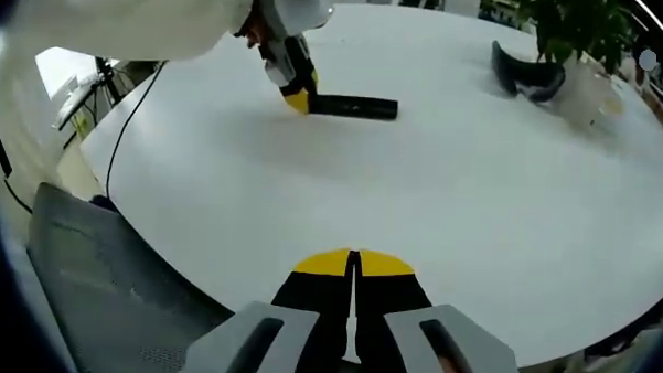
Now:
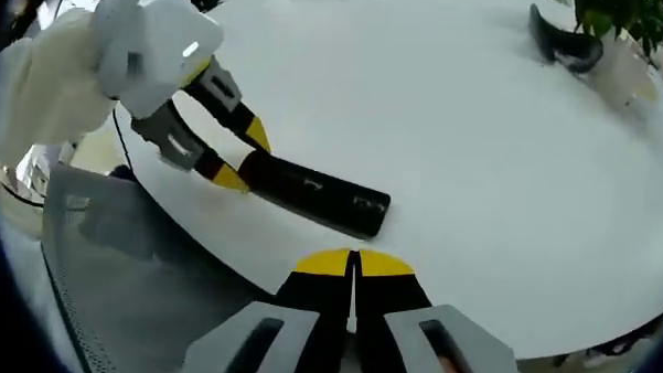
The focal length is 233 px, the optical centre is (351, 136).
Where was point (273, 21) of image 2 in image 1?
[251, 62]
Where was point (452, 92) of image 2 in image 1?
[418, 130]
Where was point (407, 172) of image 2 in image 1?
[376, 205]
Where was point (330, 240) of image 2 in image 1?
hidden
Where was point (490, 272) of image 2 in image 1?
[461, 289]
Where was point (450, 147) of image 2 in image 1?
[416, 181]
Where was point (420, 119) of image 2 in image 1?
[387, 157]
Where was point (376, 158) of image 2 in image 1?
[347, 193]
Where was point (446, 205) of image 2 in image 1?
[413, 233]
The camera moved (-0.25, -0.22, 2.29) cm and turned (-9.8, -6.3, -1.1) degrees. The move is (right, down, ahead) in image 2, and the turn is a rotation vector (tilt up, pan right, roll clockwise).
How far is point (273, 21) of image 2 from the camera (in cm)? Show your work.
In image 1: (251, 62)
Lens distortion: too large to triangulate
Estimated depth: about 48.5 cm
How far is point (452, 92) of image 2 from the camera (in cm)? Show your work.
In image 1: (418, 130)
Lens distortion: too large to triangulate
Estimated depth: about 27.5 cm
